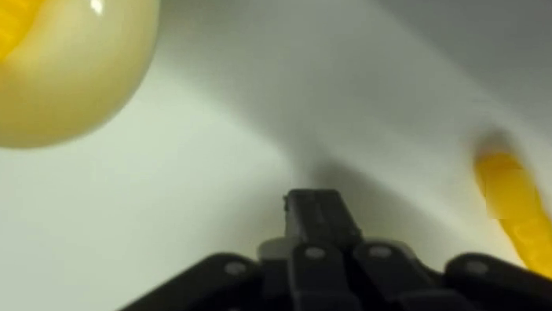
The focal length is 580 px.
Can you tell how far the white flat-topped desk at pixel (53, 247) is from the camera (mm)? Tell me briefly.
203 millimetres.
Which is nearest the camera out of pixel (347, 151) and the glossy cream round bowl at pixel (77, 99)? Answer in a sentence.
The glossy cream round bowl at pixel (77, 99) is closer to the camera.
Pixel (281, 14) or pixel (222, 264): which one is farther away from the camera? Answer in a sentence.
My answer is pixel (281, 14).
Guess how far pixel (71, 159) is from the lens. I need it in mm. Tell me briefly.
185 millimetres from the camera.
